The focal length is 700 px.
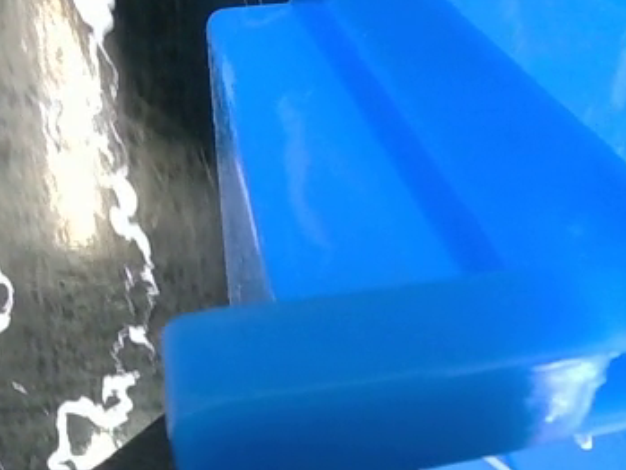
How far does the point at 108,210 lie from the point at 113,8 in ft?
0.164

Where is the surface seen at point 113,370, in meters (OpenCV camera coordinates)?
(-0.059, 0.040, 0.202)

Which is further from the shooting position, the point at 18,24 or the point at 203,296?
the point at 203,296

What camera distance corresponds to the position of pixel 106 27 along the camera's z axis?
0.506ft

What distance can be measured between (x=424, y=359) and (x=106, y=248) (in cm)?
14.1

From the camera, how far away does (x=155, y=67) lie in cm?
16.0

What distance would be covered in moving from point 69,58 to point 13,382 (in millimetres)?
98

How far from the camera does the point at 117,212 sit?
0.177m

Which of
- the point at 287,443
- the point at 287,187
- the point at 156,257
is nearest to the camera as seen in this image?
the point at 287,443

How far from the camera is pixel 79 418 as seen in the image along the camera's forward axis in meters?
0.209

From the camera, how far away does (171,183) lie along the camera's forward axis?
0.176 metres

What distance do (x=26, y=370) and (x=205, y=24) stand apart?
11.1 cm

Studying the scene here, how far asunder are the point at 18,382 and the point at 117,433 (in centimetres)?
3.5

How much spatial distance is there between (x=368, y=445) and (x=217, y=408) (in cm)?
1.3

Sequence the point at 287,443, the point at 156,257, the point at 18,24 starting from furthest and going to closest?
the point at 156,257, the point at 18,24, the point at 287,443

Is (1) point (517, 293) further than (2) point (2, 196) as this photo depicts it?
No

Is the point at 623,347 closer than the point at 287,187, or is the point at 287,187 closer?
the point at 623,347

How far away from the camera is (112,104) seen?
163mm

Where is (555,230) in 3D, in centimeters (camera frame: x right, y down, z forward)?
(2.5, 0.0, 7.4)

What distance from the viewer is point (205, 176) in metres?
0.177

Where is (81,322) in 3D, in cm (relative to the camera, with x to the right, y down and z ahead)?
(-6.5, 2.4, 19.2)

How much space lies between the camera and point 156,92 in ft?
0.536

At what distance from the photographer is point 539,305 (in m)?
0.060
